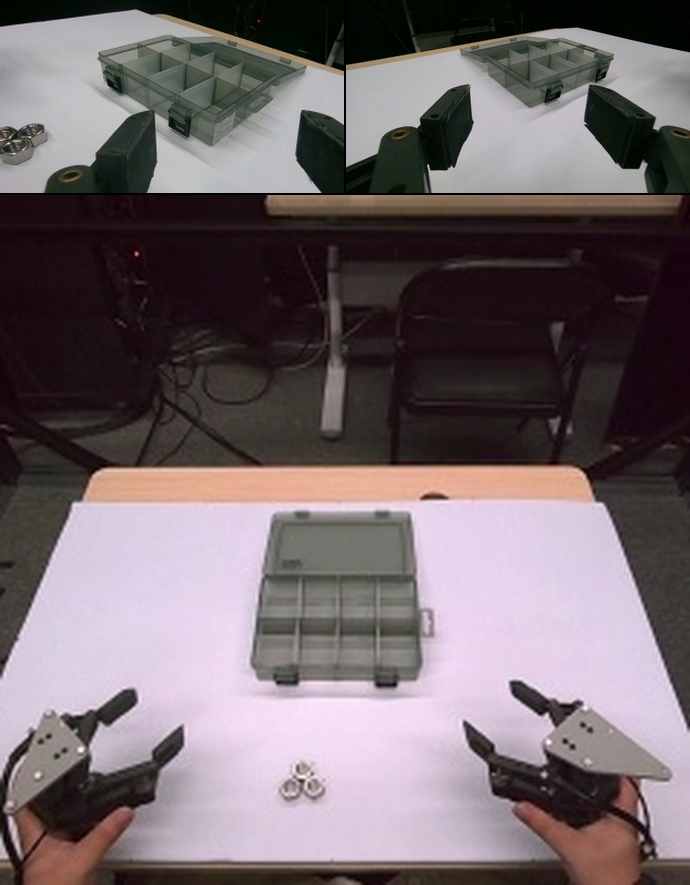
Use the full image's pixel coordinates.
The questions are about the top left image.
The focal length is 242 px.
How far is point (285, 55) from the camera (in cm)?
53.6
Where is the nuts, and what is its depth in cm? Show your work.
Location: (15, 140)
Edge pixels: (16, 139), (16, 164)
Size in pixels = 164 - 139 = 25 px
Real size ≈ 2.2 cm
Depth = focal length · real size / size in pixels = 242 · 2.2 / 25 = 21.3 cm
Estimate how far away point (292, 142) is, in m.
0.266
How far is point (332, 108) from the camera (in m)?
0.333
